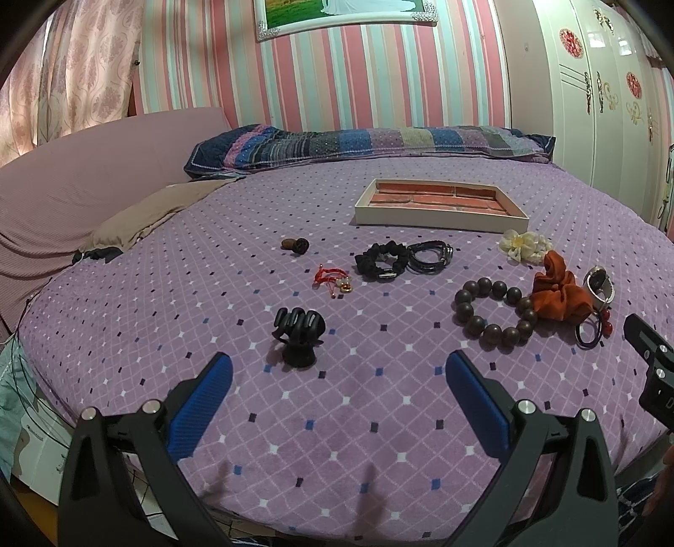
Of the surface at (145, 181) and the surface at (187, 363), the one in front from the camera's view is the surface at (187, 363).
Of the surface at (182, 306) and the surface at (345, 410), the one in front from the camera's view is the surface at (345, 410).
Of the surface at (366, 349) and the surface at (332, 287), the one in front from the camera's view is the surface at (366, 349).
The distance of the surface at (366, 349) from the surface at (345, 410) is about 64 millimetres.
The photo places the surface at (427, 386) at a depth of 198 millimetres.
